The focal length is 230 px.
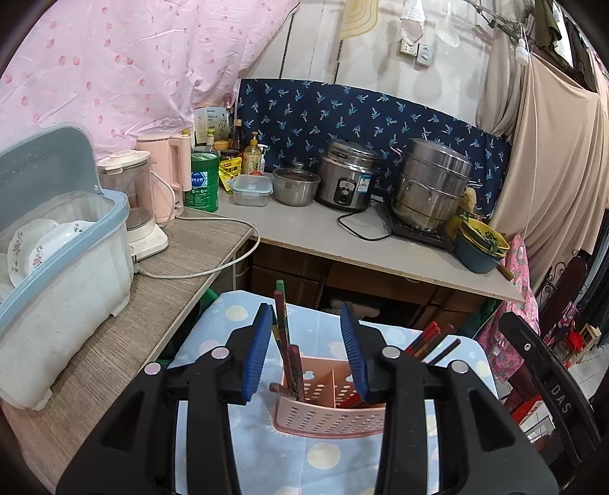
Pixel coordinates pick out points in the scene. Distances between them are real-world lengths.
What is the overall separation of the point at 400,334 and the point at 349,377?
25.7cm

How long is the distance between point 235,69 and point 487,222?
4.628 ft

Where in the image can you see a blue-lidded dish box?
(72, 267)

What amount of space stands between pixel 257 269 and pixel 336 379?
0.64 metres

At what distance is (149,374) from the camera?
0.199 feet

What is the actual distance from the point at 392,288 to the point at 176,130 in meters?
0.98

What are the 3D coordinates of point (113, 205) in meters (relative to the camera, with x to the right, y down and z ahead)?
(-0.306, -0.067, 0.276)

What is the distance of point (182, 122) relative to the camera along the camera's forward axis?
2.310 feet

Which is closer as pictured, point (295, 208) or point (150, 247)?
point (150, 247)

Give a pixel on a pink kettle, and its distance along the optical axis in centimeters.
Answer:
[168, 171], 51.0 centimeters

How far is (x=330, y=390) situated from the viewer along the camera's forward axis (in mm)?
255

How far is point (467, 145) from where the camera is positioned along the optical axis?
2.893 feet

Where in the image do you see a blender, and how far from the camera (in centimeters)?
(141, 190), 43.0 centimeters

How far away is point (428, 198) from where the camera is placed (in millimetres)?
720

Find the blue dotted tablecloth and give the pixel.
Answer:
(267, 449)

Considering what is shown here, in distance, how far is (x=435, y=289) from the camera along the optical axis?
78.2 centimetres

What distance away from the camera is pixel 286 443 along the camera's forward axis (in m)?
0.25

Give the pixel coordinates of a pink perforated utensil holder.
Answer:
(327,417)

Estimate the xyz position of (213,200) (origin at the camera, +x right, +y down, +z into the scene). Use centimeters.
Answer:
(-29.8, -15.0, 70.6)

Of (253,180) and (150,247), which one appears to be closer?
(150,247)

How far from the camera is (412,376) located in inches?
2.47

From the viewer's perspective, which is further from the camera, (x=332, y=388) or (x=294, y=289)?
(x=294, y=289)
